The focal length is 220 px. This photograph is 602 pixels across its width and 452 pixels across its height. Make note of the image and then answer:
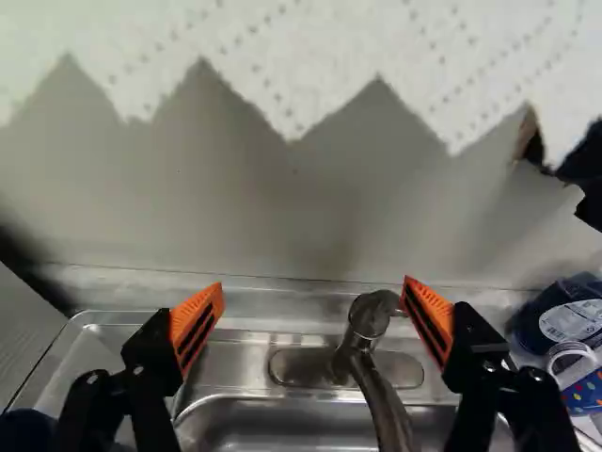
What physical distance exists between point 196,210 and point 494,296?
0.519 metres

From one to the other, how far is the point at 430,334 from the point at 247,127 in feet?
0.781

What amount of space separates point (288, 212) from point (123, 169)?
0.201m

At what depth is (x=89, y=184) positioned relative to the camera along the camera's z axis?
0.910 feet

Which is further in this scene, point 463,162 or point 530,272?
point 530,272

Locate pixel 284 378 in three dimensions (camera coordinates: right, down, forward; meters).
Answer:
(-0.042, 0.230, 0.363)

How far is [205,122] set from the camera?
0.748 feet

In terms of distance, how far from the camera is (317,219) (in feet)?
1.019

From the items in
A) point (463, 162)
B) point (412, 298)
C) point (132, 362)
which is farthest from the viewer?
point (463, 162)

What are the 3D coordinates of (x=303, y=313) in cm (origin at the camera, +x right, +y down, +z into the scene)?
(-1.4, 14.5, 42.0)

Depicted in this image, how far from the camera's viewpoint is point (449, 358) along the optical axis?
117 mm

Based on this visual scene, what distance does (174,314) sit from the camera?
0.446 ft

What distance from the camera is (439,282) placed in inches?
15.95

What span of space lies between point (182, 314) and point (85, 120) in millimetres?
245

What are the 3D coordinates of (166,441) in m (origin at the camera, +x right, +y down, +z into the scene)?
(-0.052, 0.073, 0.078)

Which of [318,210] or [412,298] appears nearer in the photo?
[412,298]

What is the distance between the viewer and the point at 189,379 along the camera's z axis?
1.166 feet

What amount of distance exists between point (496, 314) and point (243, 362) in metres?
0.467

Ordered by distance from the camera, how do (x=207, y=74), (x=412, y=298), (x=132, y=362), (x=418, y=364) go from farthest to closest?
(x=418, y=364) → (x=207, y=74) → (x=412, y=298) → (x=132, y=362)

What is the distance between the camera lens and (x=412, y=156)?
0.817ft

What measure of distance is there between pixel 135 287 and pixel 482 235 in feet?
1.819

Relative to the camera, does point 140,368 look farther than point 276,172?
No

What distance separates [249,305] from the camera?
0.408m
